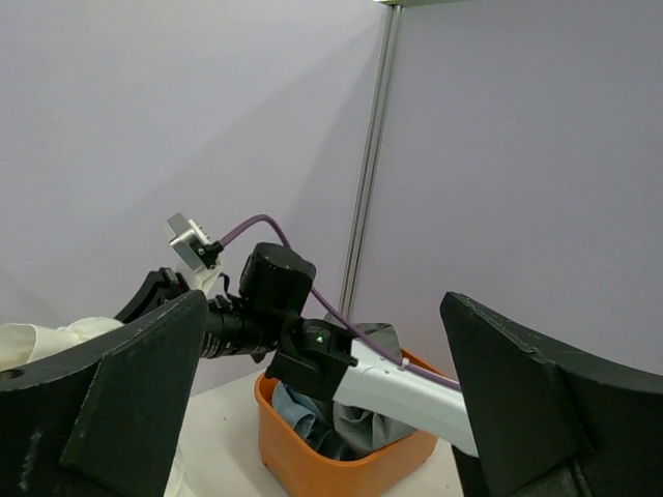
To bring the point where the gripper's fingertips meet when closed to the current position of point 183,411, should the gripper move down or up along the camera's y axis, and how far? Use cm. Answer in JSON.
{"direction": "down", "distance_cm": 3.1}

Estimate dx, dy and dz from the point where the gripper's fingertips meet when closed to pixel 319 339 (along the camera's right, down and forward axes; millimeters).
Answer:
(-12, 73, 282)

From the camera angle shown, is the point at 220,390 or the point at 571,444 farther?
the point at 220,390

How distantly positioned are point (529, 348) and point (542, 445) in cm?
2.0

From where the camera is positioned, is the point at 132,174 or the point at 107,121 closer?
the point at 107,121

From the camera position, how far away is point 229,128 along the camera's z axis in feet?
2.558

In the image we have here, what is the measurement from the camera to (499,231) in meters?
0.870

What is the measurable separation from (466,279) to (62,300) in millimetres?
811

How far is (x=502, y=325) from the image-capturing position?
0.109 meters

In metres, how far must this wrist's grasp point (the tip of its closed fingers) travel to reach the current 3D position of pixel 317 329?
0.305

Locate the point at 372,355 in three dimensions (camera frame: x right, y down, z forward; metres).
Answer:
(0.043, 0.114, 0.445)

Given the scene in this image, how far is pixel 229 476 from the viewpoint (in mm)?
752

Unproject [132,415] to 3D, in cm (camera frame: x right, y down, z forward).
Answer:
(-4.7, 3.8, 9.3)

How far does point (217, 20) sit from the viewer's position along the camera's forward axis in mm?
695

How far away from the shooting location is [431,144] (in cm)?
95.5

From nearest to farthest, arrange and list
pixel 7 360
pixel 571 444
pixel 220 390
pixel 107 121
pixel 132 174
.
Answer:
1. pixel 571 444
2. pixel 7 360
3. pixel 107 121
4. pixel 132 174
5. pixel 220 390

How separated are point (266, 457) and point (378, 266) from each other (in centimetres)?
56.6

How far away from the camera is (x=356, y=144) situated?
1.045 metres

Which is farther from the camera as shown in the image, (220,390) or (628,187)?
(220,390)

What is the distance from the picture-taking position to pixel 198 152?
2.465ft

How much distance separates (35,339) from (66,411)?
0.961ft

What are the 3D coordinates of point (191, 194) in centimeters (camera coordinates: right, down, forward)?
(-27.1, -11.1, 76.9)

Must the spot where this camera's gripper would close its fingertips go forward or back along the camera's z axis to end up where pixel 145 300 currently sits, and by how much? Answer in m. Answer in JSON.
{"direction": "forward", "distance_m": 0.211}

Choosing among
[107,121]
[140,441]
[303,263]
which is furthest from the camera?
[107,121]

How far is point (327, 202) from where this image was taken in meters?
1.040

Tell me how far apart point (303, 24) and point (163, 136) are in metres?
0.372

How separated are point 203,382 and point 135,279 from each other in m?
0.330
